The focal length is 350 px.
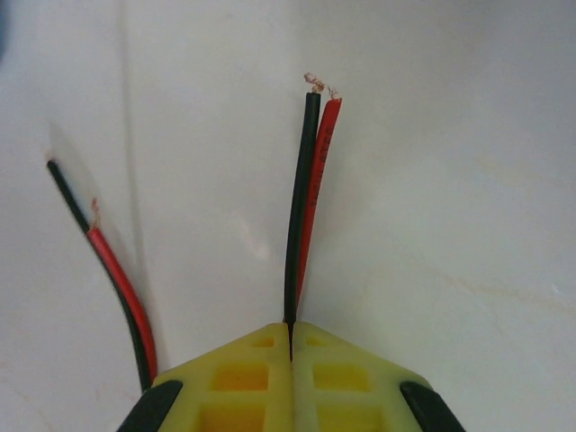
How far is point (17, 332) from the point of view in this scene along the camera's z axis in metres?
0.146

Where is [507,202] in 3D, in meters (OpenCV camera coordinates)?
(0.050, -0.003, 0.079)

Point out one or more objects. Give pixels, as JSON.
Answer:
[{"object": "paired red-and-black cable", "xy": [303, 199]}]

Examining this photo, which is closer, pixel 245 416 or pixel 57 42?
pixel 245 416

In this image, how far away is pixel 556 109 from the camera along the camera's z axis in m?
0.073

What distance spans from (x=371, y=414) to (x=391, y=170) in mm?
53

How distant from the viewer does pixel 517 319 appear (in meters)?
0.082

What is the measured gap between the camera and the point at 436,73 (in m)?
0.079

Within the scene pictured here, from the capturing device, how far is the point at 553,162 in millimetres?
75

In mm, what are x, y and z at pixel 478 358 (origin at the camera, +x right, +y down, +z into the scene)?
(47, 35, 86)

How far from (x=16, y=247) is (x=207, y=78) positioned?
0.106 m

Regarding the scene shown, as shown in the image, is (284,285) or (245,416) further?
(284,285)

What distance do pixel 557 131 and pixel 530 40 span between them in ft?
0.065

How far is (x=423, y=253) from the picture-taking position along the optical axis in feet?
0.285

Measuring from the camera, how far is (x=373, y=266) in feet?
0.300

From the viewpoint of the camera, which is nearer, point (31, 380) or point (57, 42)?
point (57, 42)

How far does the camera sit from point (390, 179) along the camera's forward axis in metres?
0.087

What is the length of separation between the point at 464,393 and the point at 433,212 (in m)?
0.047
